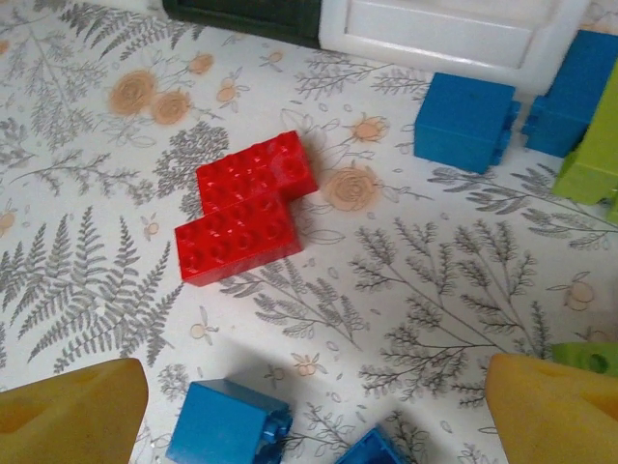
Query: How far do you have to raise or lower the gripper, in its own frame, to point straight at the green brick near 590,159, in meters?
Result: It's 0.033 m up.
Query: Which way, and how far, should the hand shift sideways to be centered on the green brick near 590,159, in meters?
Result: Just about 0.116 m right.
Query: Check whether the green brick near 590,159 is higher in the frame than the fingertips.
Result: Yes.
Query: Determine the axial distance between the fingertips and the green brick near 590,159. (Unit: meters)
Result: Approximately 0.083 m.
